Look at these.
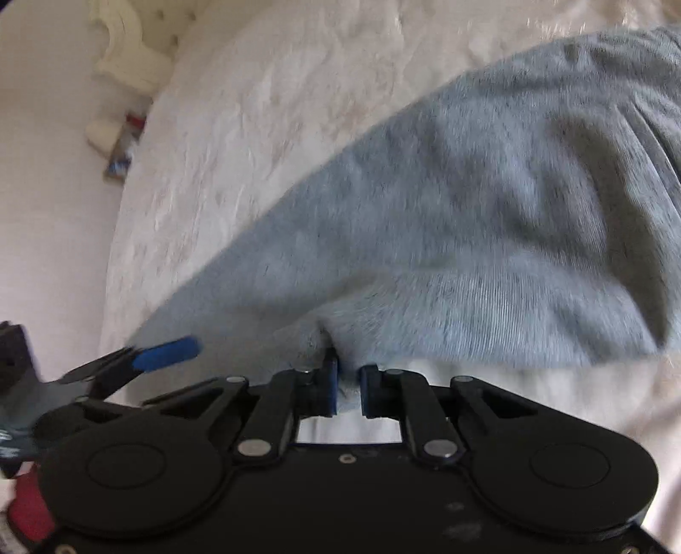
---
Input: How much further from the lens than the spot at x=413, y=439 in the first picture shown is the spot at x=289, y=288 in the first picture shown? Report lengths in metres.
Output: 0.180 meters
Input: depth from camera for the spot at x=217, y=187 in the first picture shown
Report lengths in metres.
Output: 0.363 meters
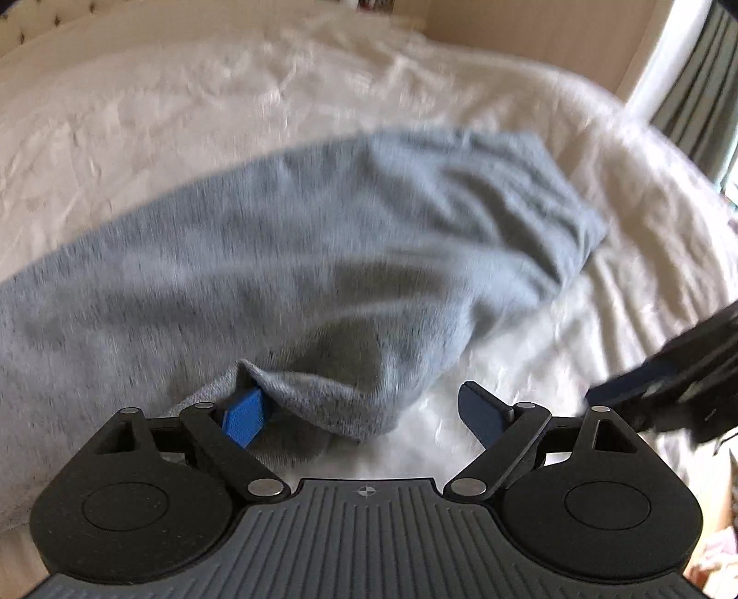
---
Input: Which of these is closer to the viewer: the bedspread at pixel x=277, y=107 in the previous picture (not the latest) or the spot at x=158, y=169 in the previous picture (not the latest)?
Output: the bedspread at pixel x=277, y=107 in the previous picture (not the latest)
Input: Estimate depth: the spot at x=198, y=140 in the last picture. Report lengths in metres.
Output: 0.255 meters
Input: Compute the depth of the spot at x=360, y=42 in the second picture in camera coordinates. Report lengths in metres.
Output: 0.532 meters
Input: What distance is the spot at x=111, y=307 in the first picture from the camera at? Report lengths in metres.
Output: 0.715 meters
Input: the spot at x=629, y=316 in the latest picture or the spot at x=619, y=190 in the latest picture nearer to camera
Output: the spot at x=629, y=316 in the latest picture
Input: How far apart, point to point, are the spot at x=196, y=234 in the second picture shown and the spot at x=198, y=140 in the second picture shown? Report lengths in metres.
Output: 0.140 meters
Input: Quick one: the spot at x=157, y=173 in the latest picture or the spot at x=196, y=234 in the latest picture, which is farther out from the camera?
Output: the spot at x=157, y=173 in the latest picture
